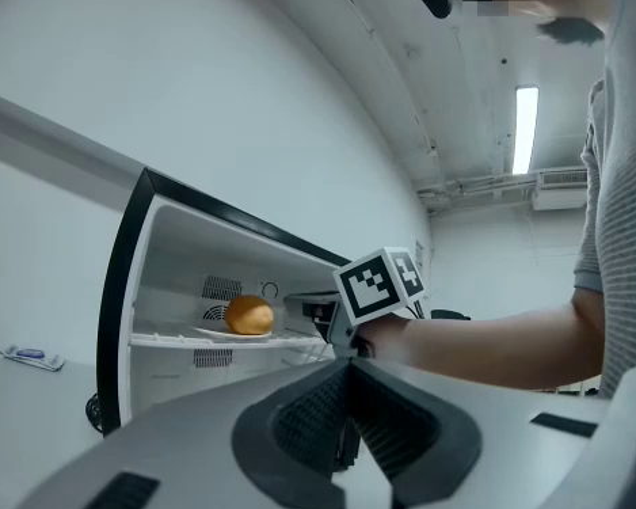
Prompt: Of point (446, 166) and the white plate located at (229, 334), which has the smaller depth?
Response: The white plate located at (229, 334).

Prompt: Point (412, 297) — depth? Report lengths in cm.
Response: 19.3 cm.

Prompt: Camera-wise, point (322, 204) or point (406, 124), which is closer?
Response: Point (322, 204).

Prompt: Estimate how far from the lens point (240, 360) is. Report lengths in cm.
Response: 45.5 cm.

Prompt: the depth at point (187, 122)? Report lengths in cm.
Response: 73.7 cm.

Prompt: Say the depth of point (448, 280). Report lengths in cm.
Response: 304.5 cm.

